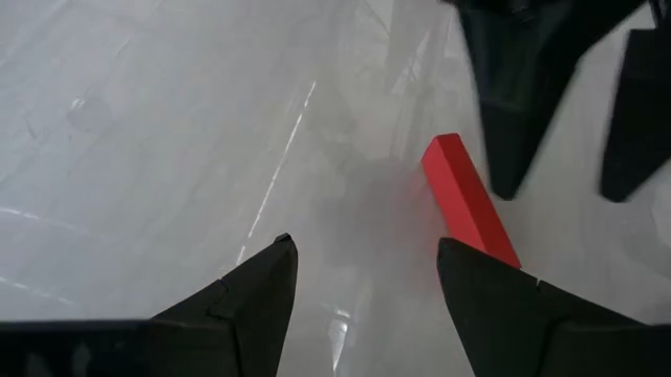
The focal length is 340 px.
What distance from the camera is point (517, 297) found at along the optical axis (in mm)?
68

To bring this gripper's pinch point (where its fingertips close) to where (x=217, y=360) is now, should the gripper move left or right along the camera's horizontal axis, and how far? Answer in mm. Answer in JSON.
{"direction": "left", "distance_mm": 29}

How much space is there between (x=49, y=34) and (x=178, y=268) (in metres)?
0.172

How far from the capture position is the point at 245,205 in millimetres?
162

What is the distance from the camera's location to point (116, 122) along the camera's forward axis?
0.175m

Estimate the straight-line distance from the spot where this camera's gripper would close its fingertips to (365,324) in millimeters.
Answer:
51

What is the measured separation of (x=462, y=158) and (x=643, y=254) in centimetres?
11.5

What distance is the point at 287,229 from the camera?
6.25 inches

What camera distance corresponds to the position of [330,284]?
0.493 ft

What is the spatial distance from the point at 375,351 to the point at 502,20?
0.415ft

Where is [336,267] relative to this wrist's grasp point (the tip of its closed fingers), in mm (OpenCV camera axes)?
(-11, 15, 44)

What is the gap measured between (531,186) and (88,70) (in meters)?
0.259

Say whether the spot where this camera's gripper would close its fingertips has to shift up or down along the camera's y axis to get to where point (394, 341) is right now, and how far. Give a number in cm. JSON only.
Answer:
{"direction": "down", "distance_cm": 4.5}

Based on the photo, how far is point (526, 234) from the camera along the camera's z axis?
0.176 m

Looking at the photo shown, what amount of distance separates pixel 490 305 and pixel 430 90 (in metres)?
0.169

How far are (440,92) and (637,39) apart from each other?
0.328 feet

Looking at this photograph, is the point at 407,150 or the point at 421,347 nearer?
the point at 421,347

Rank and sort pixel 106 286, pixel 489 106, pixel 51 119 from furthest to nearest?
pixel 51 119
pixel 106 286
pixel 489 106

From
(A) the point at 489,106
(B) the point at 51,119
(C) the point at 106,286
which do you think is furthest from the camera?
(B) the point at 51,119

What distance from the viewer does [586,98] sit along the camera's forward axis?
22.9cm

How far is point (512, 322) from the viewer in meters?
0.069

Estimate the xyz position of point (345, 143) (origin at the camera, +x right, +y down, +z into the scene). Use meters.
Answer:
(0.004, -0.027, 0.189)

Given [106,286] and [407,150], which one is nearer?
[106,286]

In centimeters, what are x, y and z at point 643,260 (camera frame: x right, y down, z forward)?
(16.0, 3.6, 17.7)

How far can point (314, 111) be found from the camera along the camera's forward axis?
19.7 centimetres

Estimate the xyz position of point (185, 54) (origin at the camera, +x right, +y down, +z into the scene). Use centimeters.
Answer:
(-9.4, -8.3, 20.6)

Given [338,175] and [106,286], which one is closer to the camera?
[106,286]
